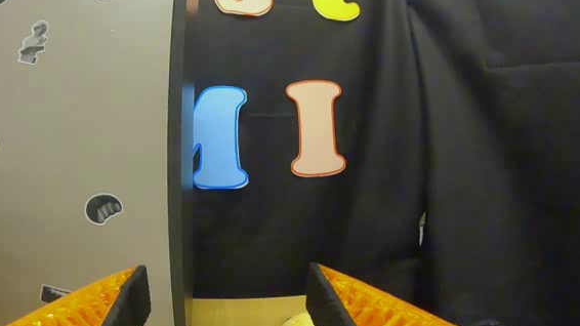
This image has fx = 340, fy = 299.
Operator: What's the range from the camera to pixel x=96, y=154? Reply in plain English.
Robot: Roughly 24.3 centimeters.
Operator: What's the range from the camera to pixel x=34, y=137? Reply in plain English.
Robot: Roughly 22.1 centimeters.
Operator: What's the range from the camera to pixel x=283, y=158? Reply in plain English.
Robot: Roughly 88.0 centimeters.
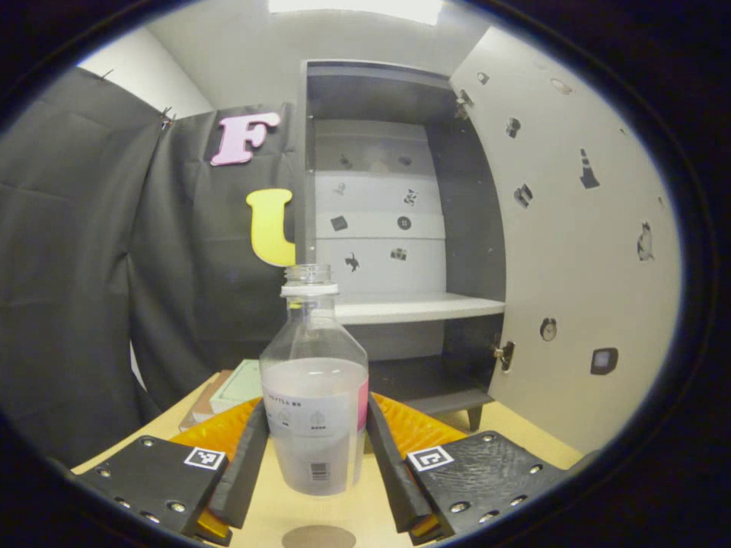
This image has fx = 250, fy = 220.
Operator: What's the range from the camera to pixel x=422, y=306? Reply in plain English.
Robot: Roughly 44.2 centimeters.
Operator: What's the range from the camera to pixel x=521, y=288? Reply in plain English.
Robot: Roughly 36.4 centimeters.
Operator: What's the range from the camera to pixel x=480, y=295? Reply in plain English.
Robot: Roughly 51.3 centimeters.
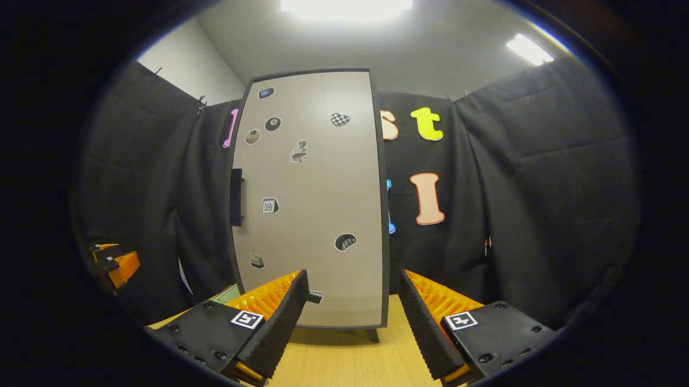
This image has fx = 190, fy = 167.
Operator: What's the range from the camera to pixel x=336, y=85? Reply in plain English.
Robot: Roughly 41.1 centimeters.
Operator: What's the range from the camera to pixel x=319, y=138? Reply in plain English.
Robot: Roughly 39.9 centimeters.
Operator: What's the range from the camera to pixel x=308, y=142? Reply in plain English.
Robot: Roughly 39.9 centimeters.
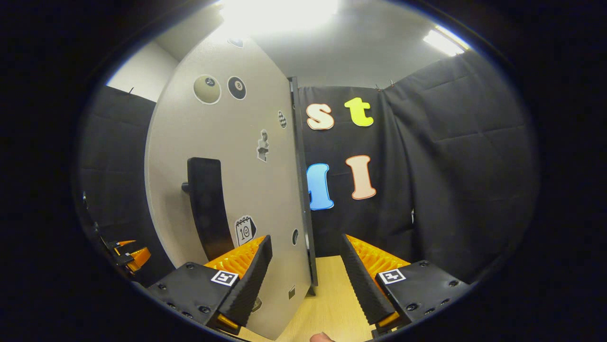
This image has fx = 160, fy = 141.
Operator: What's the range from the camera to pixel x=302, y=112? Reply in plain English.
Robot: Roughly 91.2 centimeters.
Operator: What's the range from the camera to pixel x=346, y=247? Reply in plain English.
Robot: Roughly 12.0 centimeters.
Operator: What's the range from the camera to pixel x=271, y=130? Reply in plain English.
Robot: Roughly 27.7 centimeters.
